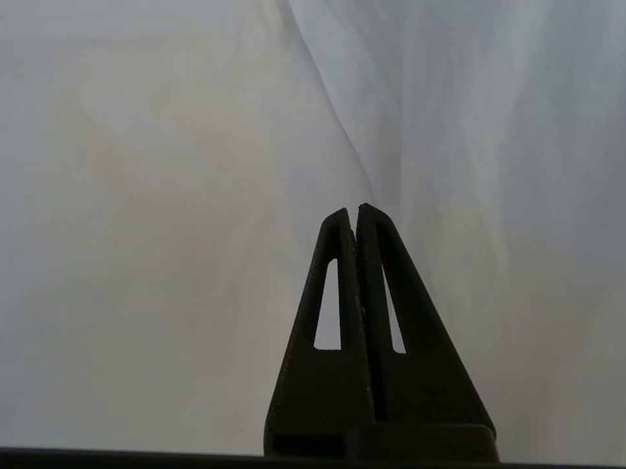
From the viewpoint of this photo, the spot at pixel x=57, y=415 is 16 centimeters away.
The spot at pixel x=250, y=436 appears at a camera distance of 18 centimeters.
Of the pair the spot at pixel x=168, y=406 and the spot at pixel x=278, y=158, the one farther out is the spot at pixel x=278, y=158.
